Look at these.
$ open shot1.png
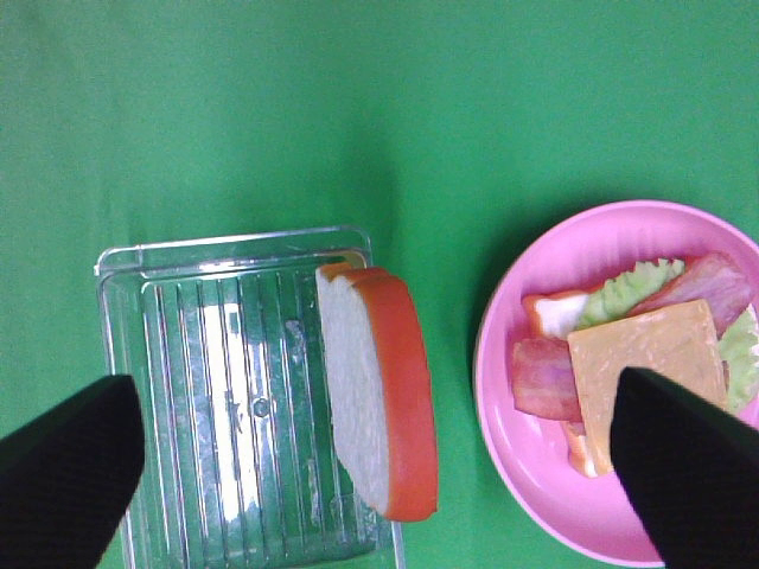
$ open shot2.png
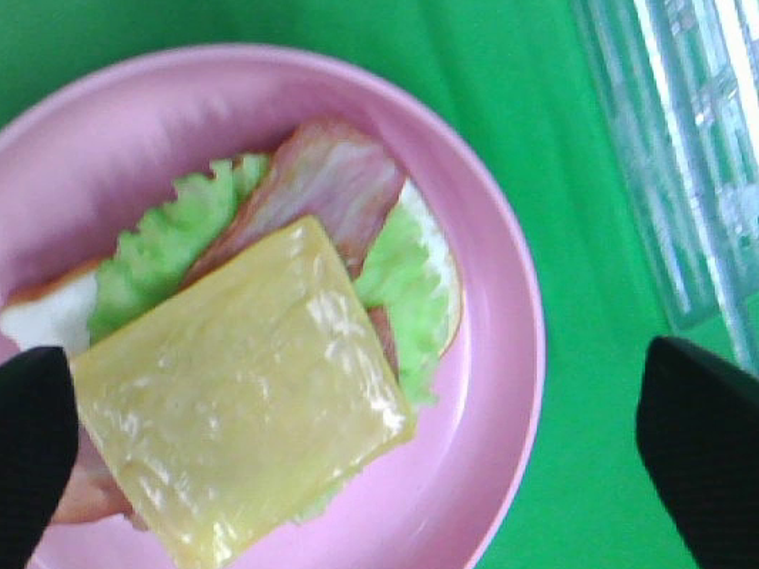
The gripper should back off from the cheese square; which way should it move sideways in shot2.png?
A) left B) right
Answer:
B
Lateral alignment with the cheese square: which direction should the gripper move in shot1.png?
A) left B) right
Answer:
B
